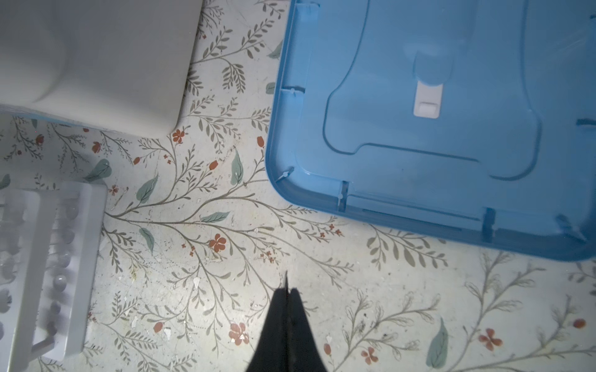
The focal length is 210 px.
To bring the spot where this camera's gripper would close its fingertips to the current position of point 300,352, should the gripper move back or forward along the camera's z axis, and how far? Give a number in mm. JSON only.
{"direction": "back", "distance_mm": 34}

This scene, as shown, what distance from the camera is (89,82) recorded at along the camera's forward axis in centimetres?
12.1

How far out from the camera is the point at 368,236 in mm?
172

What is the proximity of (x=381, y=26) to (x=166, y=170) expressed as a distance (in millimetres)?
232

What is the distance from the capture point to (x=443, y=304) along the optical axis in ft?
0.524

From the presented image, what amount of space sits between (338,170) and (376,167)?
3.0 cm

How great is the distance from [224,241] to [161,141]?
115mm

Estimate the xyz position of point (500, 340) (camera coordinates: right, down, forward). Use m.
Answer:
(0.156, 0.109, 0.152)

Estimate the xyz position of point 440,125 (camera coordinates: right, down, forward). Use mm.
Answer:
(121, -42, 164)

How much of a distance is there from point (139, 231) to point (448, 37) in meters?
0.319

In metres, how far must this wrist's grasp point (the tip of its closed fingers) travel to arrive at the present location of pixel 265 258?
0.093

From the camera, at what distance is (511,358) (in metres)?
0.150

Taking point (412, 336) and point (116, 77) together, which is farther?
point (412, 336)

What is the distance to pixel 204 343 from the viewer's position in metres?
0.188

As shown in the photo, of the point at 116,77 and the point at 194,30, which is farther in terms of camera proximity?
the point at 194,30

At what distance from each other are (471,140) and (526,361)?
0.153m

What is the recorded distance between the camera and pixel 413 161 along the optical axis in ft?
0.541

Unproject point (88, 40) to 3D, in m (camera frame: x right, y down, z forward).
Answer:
(-0.110, -0.073, 0.116)

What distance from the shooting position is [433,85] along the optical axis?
0.167 metres

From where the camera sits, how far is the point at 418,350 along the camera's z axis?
0.160 meters

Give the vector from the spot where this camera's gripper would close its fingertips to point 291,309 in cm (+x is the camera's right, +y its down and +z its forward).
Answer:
(0.3, -0.6, -1.6)

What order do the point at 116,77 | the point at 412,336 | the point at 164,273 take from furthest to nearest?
the point at 164,273 > the point at 412,336 > the point at 116,77

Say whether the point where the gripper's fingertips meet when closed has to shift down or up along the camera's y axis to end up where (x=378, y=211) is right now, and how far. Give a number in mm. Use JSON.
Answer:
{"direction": "up", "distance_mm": 28}

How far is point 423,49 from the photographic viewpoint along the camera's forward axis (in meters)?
0.170

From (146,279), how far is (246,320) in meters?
0.105

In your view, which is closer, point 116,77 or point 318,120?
point 116,77

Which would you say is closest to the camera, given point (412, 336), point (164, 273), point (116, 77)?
point (116, 77)
